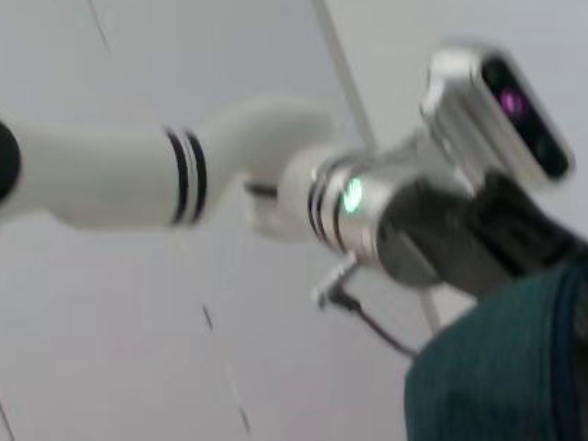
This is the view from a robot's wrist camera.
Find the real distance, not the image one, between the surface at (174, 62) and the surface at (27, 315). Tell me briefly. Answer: The surface at (174, 62) and the surface at (27, 315) sit about 0.46 m from each other.
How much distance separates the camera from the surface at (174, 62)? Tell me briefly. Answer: Measured from the camera, the surface at (174, 62) is 1.39 m away.
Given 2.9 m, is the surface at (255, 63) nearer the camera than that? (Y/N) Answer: Y
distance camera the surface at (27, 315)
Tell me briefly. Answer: The distance between the lens and the surface at (27, 315) is 1.39 m.
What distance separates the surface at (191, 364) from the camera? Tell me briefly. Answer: The surface at (191, 364) lies at roughly 1.40 m from the camera.
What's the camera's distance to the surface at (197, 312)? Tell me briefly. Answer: From where the picture was taken, the surface at (197, 312) is about 1.40 m away.
